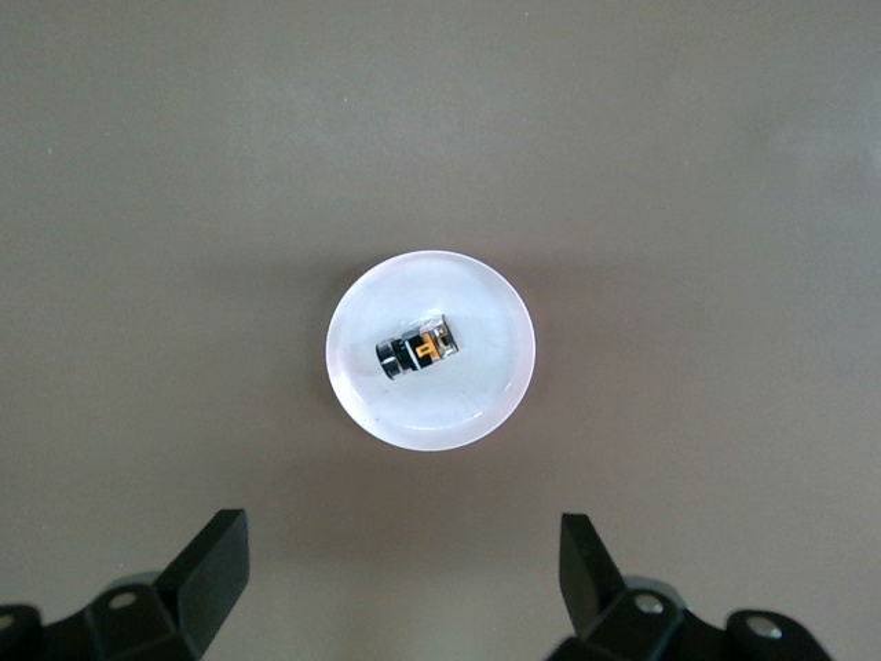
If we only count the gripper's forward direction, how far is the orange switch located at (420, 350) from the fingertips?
11.4 inches.
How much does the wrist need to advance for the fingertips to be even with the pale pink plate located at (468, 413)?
13.1 inches.
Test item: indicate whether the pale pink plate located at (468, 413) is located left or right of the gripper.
Right.
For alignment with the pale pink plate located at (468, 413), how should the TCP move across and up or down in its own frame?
Right 1.5 inches, then down 2.2 inches.
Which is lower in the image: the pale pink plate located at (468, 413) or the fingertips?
The fingertips.
